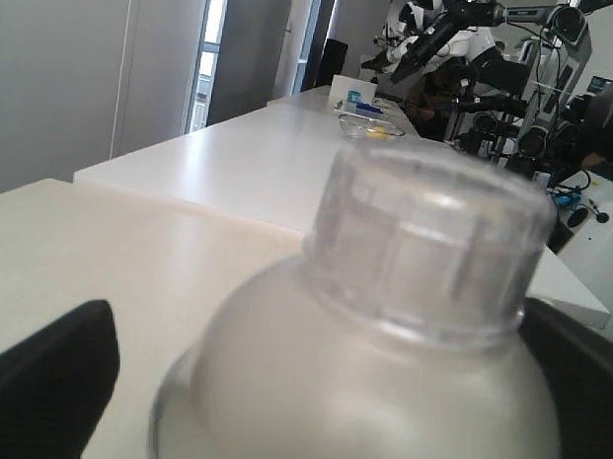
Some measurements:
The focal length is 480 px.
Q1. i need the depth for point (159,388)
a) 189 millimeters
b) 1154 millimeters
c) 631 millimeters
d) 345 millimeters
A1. d) 345 millimeters

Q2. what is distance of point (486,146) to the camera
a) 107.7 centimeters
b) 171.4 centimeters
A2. b) 171.4 centimeters

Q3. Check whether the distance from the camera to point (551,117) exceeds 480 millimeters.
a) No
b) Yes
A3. b) Yes

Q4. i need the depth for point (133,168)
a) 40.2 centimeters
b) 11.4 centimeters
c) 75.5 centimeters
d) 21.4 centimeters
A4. c) 75.5 centimeters

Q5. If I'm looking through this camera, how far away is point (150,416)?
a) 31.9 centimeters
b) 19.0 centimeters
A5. a) 31.9 centimeters

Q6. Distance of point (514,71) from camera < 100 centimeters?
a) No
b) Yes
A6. a) No

